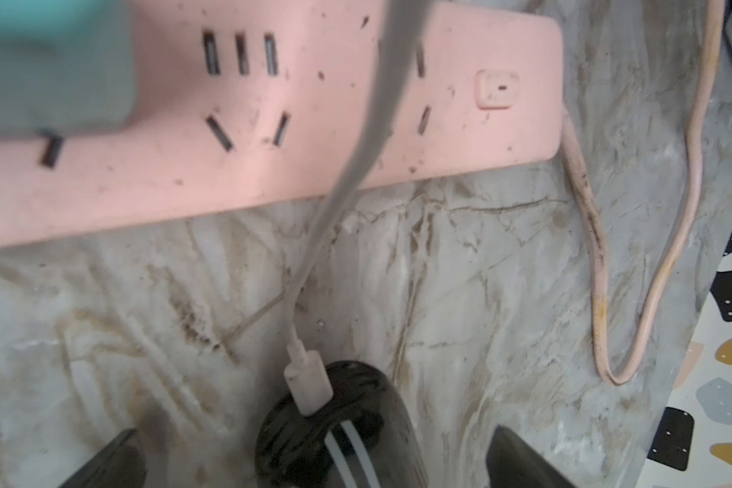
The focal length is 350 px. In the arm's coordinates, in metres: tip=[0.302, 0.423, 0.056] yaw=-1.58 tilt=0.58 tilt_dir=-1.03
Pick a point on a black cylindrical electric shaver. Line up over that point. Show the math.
Black cylindrical electric shaver: pixel (344, 467)
Where the gripper would land: (286, 404)
Offset right in the image: about 0.011 m
Offset up in the image: about -0.012 m
Image right, in the arm's axes = (cos(yaw), sin(yaw)) = (cos(-1.58), sin(-1.58)) = (-0.009, -1.000)
Image up, in the arm's axes = (-sin(yaw), cos(yaw)) = (1.000, -0.009)
Move = offset right * image right + offset up * image up = 0.011 * (-0.009, -1.000) + (-0.012) * (1.000, -0.009) = (-0.012, -0.011) m
New position = tip + move = (0.302, 0.423) + (-0.012, -0.011) = (0.290, 0.412) m
Distance to move = sqrt((-0.012)^2 + (-0.011)^2) = 0.016 m
Already lined up (within 0.02 m)? 0.016 < 0.02, so yes
